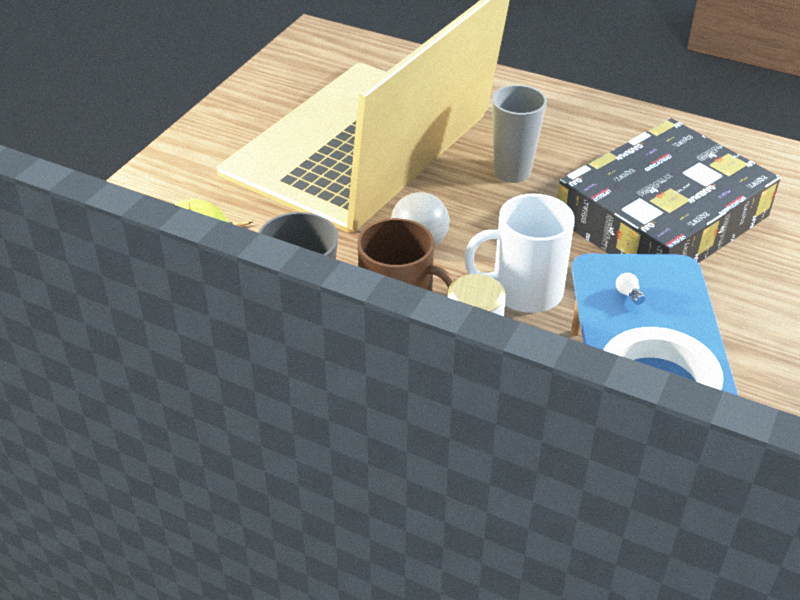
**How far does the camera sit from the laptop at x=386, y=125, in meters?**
~1.20 metres

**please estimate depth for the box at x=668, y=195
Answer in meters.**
~1.22 metres

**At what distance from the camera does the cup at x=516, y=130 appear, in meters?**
~1.28 metres

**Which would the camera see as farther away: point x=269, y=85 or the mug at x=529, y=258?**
point x=269, y=85

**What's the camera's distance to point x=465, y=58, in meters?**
~1.29 metres

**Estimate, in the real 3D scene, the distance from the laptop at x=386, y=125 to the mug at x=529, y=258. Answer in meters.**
~0.23 metres

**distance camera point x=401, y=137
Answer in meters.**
~1.25 metres

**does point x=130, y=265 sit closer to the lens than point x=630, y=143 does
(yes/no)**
yes

